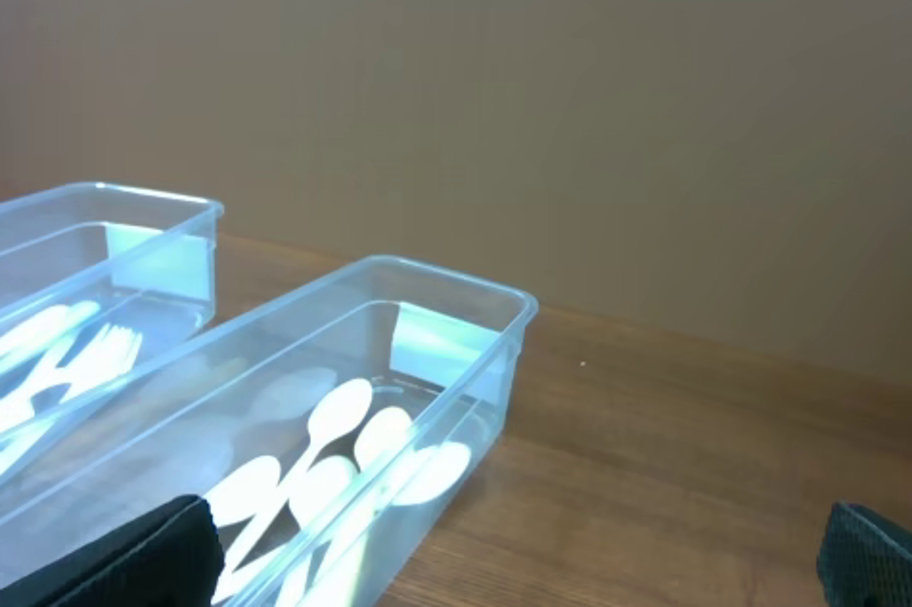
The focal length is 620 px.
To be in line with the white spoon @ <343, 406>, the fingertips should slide 11.8 centimeters left.
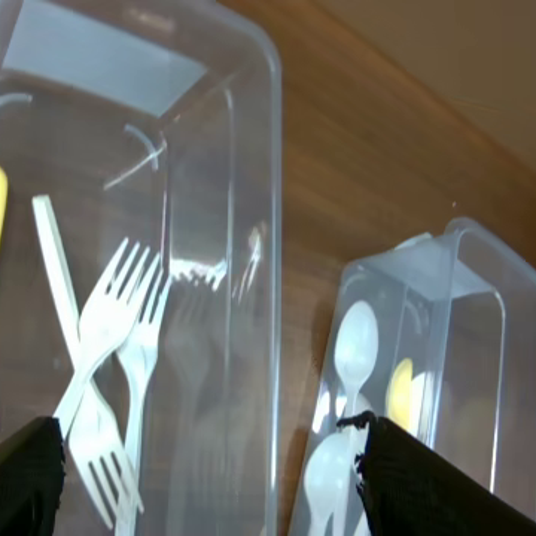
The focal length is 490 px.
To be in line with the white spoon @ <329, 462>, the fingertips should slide 7.7 centimeters right.
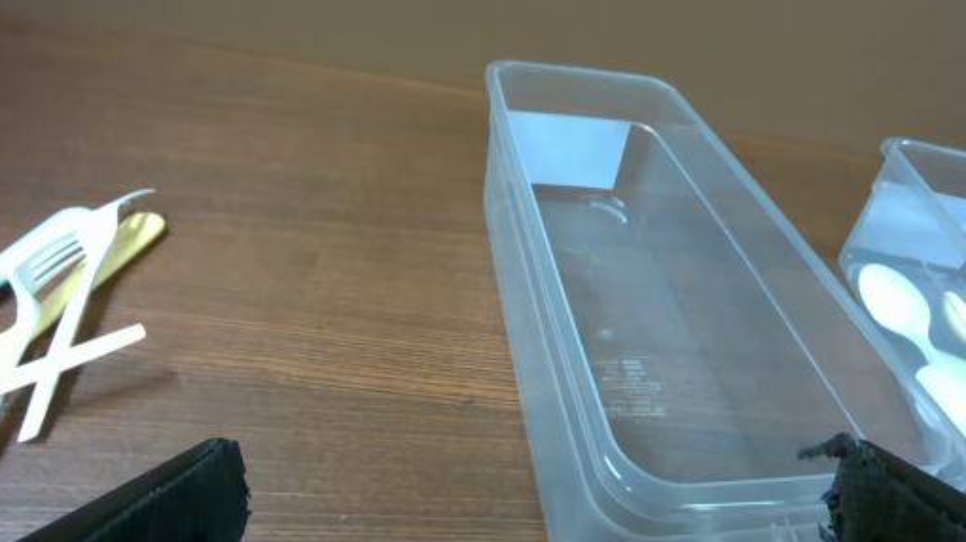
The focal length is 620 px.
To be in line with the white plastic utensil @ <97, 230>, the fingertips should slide 23.9 centimeters left.
